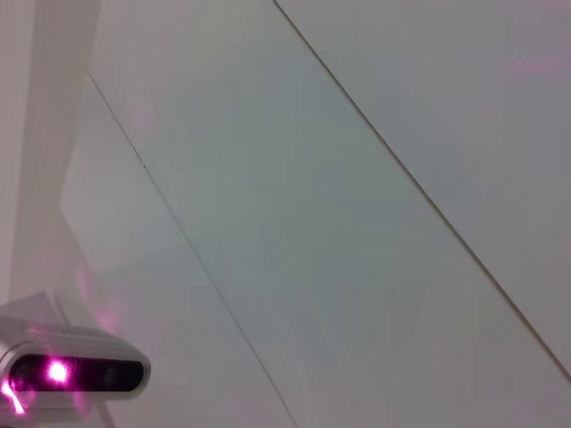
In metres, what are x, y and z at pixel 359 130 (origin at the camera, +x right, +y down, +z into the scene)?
(0.058, -0.072, 0.461)

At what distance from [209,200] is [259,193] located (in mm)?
91

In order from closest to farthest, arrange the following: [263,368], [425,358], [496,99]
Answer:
[496,99] < [425,358] < [263,368]

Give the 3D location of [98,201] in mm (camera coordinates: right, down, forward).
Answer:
(-298, -21, 839)

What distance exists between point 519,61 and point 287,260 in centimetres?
30.1

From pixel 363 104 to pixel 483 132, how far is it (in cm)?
10.4

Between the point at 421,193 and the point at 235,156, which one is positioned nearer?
the point at 421,193

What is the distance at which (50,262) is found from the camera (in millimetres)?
1060

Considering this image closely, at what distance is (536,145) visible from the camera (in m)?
0.368

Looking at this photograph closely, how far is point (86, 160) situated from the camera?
821 mm

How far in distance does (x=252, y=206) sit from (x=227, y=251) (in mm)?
84

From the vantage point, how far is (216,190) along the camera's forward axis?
622 millimetres

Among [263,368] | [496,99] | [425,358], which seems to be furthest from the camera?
[263,368]

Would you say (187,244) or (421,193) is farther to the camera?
(187,244)

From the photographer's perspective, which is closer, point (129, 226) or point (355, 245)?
point (355, 245)

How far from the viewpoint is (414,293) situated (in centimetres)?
47.0

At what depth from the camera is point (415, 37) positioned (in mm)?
405

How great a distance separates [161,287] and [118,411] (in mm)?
389

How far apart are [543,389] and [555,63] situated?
237 mm

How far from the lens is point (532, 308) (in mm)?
399

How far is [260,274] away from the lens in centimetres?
61.0

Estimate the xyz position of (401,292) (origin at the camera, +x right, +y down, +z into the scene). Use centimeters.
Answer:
(9.7, 6.8, 47.8)

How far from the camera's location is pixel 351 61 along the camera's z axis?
447mm
